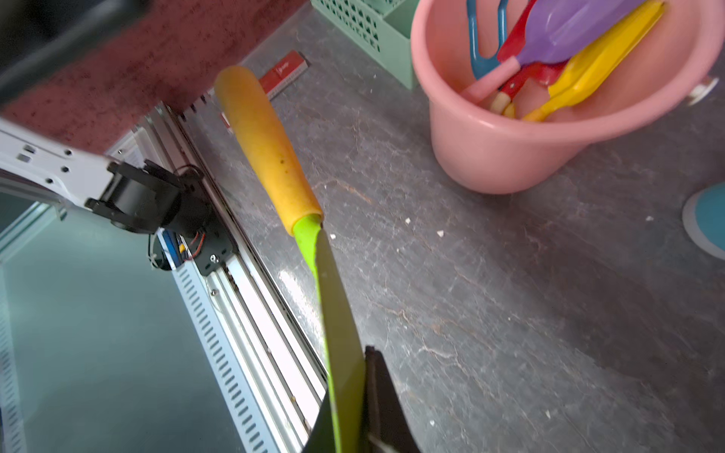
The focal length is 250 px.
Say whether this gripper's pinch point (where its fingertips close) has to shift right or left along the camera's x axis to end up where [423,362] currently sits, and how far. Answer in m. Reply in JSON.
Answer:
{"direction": "right", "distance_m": 0.083}

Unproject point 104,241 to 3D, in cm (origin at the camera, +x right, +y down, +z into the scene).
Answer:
(-49.9, 3.7, 50.0)

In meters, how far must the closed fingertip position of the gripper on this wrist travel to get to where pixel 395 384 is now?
0.270

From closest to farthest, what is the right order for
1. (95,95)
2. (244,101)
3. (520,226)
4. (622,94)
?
(244,101), (622,94), (520,226), (95,95)

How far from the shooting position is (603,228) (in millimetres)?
315

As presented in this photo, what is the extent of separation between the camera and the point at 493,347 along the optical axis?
12.12 inches

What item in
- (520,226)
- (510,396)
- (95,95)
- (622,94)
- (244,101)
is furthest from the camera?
(95,95)

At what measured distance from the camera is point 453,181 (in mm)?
373

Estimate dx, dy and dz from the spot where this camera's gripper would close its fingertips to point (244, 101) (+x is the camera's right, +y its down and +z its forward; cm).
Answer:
(-5.4, -10.4, 2.5)

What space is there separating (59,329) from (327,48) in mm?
704

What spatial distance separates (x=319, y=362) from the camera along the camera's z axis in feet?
1.176

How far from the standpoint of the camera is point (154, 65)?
52.0 centimetres

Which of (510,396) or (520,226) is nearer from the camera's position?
(510,396)

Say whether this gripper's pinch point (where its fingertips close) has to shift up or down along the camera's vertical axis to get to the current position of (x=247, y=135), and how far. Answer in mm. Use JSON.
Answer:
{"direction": "up", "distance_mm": 88}

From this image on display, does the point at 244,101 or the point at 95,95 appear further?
the point at 95,95

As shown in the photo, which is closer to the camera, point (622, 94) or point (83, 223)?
point (622, 94)

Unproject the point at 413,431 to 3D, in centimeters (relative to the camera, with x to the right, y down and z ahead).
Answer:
(6.7, 23.4, 30.3)

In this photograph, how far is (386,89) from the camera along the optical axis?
0.444 m

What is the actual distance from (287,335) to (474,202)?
321 millimetres

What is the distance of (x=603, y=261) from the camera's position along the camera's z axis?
0.306m

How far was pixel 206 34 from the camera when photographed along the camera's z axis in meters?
0.540

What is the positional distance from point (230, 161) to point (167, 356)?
32.1 centimetres

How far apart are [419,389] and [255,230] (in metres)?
0.327

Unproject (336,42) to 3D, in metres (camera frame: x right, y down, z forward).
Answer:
(-0.042, -0.330, 0.501)

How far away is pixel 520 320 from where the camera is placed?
0.309m

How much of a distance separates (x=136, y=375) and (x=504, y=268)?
575mm

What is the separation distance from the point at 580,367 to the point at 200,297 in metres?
0.526
